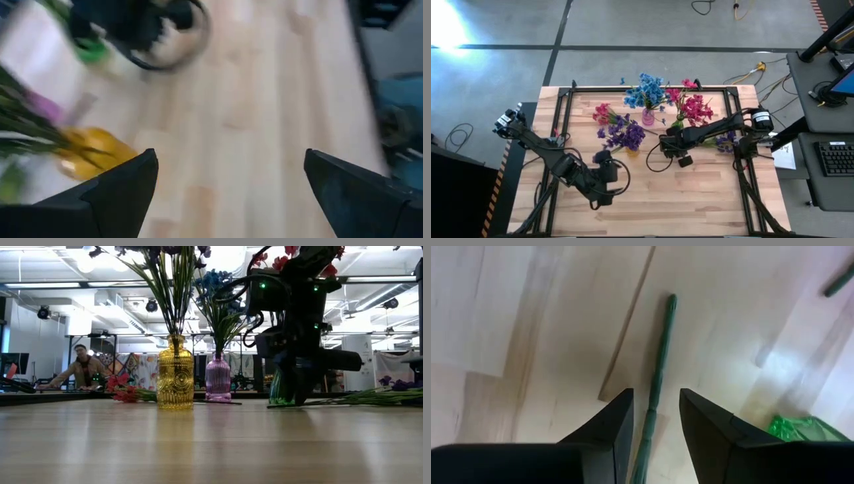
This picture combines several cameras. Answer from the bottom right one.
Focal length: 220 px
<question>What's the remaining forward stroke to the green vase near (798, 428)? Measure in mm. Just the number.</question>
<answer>18</answer>
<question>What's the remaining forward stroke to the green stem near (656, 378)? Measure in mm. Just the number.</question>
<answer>7</answer>
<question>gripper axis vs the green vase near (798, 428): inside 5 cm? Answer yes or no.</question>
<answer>no</answer>
